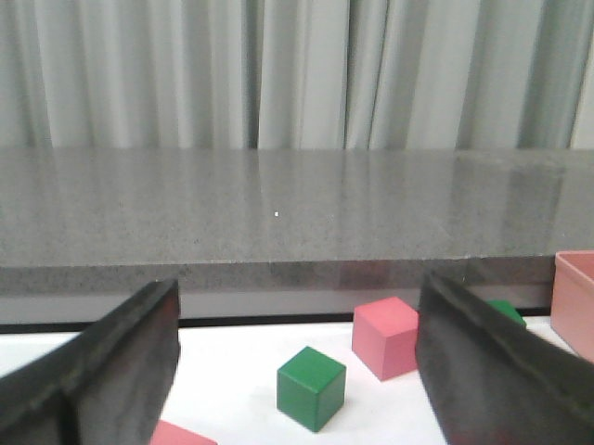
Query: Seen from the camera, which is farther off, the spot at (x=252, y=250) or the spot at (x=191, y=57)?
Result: spot at (x=191, y=57)
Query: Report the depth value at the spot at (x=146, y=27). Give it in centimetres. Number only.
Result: 107.0
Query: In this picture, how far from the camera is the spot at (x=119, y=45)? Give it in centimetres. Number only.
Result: 103.4
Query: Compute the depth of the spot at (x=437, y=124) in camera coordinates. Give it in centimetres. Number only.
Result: 116.8
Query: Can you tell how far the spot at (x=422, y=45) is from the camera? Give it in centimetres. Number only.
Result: 111.5
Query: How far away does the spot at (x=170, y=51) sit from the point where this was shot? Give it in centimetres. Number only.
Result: 106.0
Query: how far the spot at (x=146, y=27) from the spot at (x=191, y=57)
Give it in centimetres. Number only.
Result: 13.3
